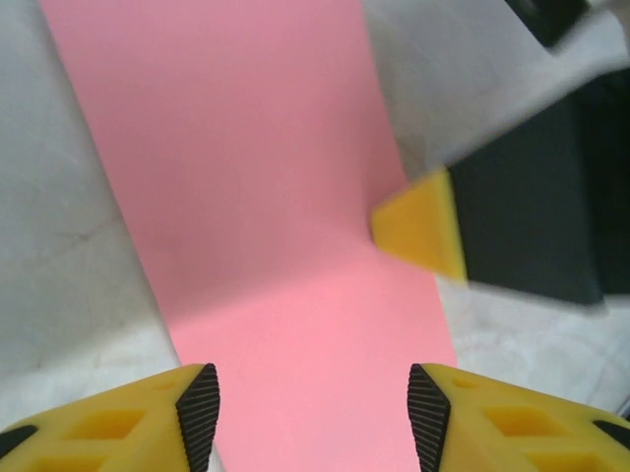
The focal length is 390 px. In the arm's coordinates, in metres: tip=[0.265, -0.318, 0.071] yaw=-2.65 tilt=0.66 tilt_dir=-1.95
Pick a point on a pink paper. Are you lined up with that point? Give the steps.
Pink paper: at (237, 117)
Spot straight below the gripper: (236, 330)
Error right in the picture: about 0.000 m
Error up in the picture: about 0.074 m
Picture right, in the arm's axes = (cos(yaw), sin(yaw)) = (cos(-2.65), sin(-2.65)) = (-0.882, -0.472)
Picture up, in the arm's axes = (-sin(yaw), cos(yaw)) = (0.472, -0.882)
Move = error right * picture right + error up * picture up = 0.000 * (-0.882, -0.472) + 0.074 * (0.472, -0.882) = (0.035, -0.065) m
Target = tip + move = (0.265, -0.318) + (0.035, -0.065) = (0.300, -0.383) m
Distance to move = sqrt(0.035^2 + (-0.065)^2) = 0.074 m
Lined up (within 0.02 m)? 0.074 >= 0.02, so no
